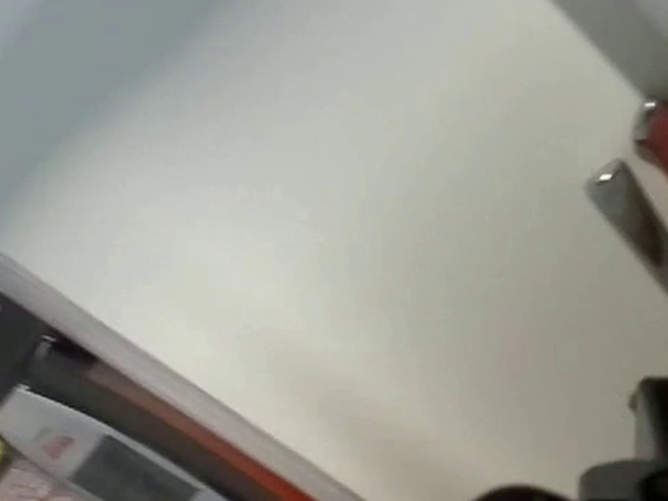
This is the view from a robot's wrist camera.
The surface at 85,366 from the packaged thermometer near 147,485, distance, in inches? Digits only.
2.1

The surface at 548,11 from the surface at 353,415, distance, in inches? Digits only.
7.5

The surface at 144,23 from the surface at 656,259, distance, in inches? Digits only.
8.8

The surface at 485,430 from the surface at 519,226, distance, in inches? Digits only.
3.8

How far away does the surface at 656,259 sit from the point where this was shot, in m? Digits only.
0.420

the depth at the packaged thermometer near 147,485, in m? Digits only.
0.417

